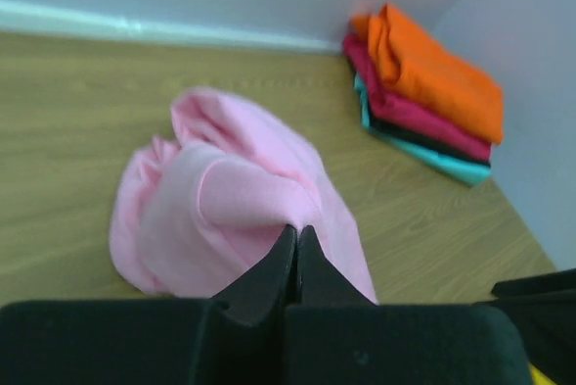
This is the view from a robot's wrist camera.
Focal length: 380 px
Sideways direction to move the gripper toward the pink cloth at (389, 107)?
Right
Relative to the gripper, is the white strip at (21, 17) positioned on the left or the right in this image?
Left
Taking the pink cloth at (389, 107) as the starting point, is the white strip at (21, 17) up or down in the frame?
Up
